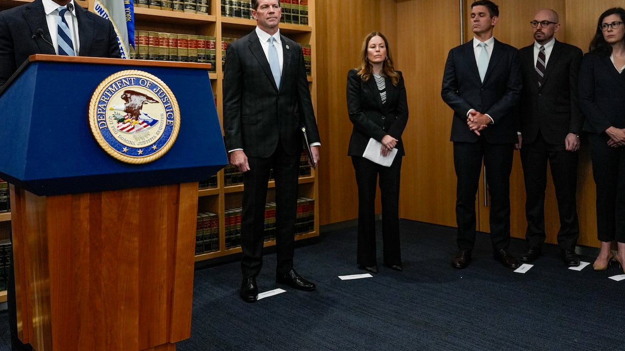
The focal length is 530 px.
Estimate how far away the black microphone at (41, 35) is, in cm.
173.6
